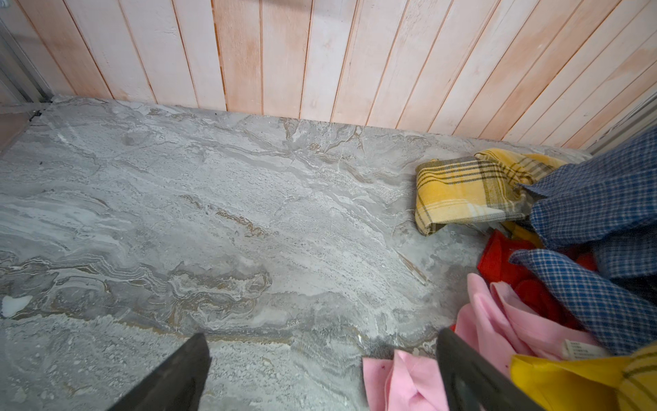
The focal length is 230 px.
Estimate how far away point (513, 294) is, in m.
0.244
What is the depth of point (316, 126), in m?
0.421
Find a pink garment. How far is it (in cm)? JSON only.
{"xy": [503, 328], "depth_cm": 21.7}
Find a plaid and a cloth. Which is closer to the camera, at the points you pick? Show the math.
Plaid: at (594, 296), depth ≈ 18.3 cm
Cloth: at (468, 189), depth ≈ 31.2 cm
Depths: 18.3 < 31.2
Closer to the camera: plaid
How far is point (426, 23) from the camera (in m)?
0.361
